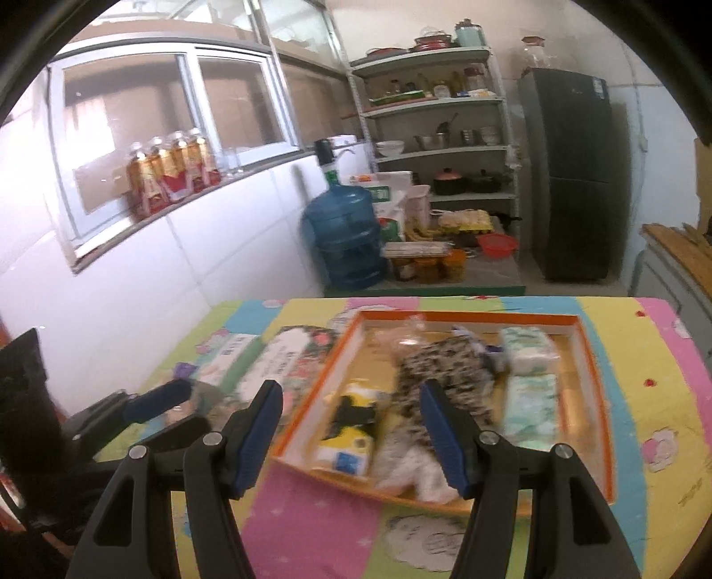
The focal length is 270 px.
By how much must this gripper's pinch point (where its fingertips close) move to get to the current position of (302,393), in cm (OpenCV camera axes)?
(-5.2, 4.8, 13.6)

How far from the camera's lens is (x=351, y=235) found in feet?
3.303

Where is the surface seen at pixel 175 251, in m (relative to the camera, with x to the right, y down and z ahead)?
(-0.411, -0.137, 0.526)

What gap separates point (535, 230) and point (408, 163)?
3.706 feet

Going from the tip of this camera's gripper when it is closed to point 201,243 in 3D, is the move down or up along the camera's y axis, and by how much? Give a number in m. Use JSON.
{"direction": "up", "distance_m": 0.205}

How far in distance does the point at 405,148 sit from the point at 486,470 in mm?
2142

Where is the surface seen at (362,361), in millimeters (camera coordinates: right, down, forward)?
(12, 63, 339)

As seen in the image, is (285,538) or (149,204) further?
(149,204)

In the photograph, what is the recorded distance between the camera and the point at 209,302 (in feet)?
2.061

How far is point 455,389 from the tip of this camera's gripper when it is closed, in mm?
118

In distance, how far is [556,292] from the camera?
58.08 inches

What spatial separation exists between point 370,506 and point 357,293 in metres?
0.959

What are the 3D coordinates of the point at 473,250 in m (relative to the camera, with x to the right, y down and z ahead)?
(0.538, -0.271, 1.113)

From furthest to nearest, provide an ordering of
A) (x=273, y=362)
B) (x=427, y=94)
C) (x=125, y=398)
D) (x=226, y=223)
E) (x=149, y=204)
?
1. (x=427, y=94)
2. (x=226, y=223)
3. (x=149, y=204)
4. (x=273, y=362)
5. (x=125, y=398)

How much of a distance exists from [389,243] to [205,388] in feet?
3.053

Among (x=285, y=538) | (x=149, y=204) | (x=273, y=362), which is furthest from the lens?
(x=149, y=204)

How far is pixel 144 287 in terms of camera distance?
17.91 inches

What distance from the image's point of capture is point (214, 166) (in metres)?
0.599

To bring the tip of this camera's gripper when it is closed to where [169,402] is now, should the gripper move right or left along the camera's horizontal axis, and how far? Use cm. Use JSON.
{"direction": "left", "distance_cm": 13.4}

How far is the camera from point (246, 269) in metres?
0.752

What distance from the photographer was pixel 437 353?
0.226 meters

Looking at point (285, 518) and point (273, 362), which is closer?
point (285, 518)

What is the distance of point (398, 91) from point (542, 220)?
1416mm

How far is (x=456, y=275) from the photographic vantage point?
951 millimetres

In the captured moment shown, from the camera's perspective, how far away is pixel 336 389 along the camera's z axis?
1.014ft

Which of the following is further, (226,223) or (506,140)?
(506,140)

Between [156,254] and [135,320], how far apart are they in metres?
0.152
